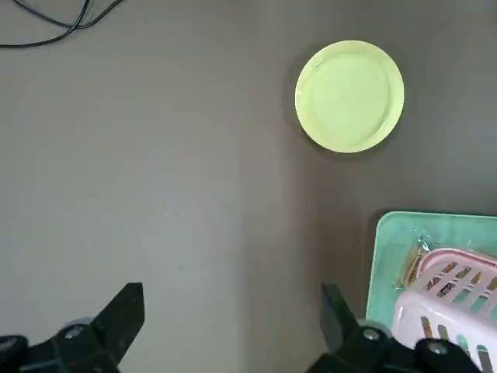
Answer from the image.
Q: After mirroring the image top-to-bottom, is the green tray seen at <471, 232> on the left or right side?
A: right
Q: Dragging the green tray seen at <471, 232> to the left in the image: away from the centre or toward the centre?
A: toward the centre
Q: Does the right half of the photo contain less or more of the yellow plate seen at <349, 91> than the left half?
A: more
